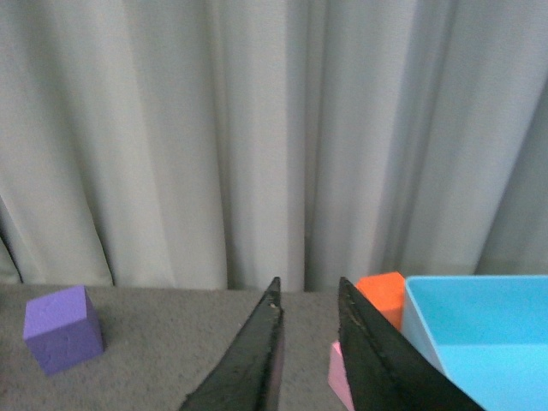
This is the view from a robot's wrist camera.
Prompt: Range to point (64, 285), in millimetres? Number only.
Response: 509

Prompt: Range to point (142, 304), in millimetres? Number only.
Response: 475

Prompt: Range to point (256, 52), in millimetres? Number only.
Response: 359

